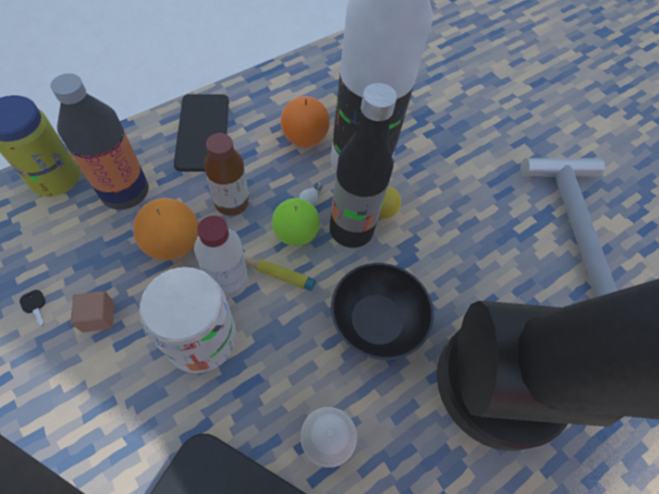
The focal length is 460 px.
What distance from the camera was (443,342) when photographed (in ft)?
1.809

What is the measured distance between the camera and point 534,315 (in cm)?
42.4

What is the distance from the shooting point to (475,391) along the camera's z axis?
1.438 ft

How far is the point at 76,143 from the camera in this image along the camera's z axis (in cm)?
49.8

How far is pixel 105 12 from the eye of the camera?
7.169 ft

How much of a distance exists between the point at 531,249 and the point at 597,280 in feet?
0.277

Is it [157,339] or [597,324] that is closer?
[597,324]

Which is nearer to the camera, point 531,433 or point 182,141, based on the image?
point 531,433

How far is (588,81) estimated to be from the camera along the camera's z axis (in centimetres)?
79.0

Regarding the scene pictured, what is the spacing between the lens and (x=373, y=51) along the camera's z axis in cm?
46.7

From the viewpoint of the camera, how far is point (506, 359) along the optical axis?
15.54 inches

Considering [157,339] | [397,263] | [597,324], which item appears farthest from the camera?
[397,263]

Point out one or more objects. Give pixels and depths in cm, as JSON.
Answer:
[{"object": "ball", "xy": [328, 437], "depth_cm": 43.8}, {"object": "jar", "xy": [189, 319], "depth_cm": 42.7}, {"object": "bottle", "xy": [221, 255], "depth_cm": 47.7}]

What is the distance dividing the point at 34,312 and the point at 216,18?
2.061m

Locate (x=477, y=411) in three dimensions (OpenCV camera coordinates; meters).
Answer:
(0.137, 0.152, 0.429)

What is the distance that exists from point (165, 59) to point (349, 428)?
6.700 feet

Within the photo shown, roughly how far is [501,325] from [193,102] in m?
0.543

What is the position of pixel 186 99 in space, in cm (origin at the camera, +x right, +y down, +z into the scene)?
(-21.7, -22.4, 70.1)
